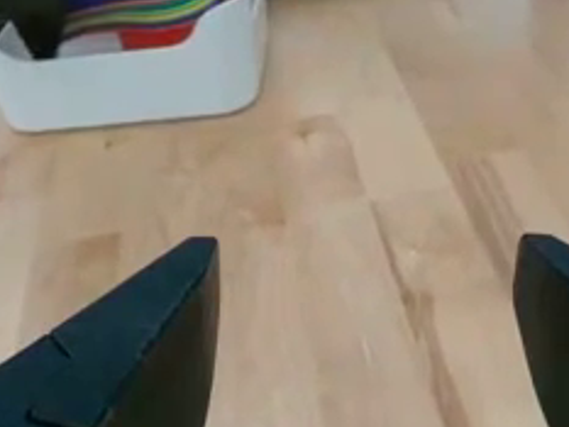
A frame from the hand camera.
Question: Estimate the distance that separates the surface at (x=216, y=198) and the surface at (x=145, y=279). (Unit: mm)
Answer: 367 millimetres.

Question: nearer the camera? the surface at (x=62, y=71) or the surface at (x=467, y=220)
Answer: The surface at (x=467, y=220).

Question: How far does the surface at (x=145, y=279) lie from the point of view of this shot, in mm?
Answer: 92 millimetres.

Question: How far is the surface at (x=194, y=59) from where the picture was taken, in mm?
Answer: 496 millimetres.

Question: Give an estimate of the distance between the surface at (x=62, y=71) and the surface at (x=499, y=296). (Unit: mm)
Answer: 304 millimetres.

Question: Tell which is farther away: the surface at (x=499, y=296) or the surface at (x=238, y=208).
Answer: The surface at (x=238, y=208).

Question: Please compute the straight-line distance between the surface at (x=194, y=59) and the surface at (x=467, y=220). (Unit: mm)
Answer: 201 millimetres.

